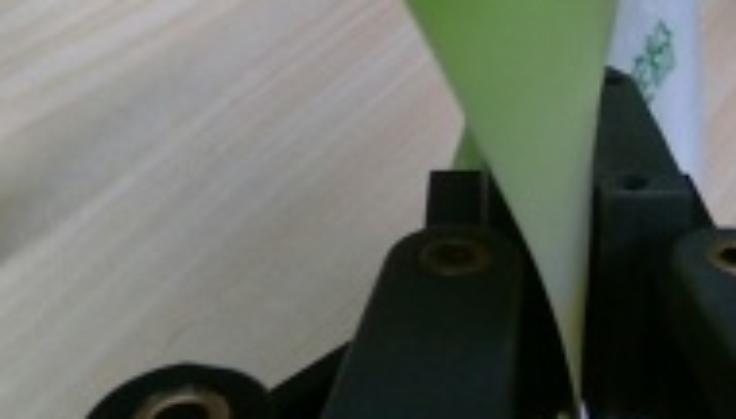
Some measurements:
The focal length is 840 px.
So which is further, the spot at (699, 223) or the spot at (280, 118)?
the spot at (280, 118)

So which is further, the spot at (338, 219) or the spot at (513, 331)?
the spot at (338, 219)

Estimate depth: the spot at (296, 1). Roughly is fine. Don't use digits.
two hundred eighty-three millimetres

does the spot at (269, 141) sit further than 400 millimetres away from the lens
no

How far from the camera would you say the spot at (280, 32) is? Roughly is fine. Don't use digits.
two hundred seventy-seven millimetres

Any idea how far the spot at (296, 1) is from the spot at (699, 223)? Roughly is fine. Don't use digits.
two hundred twenty millimetres

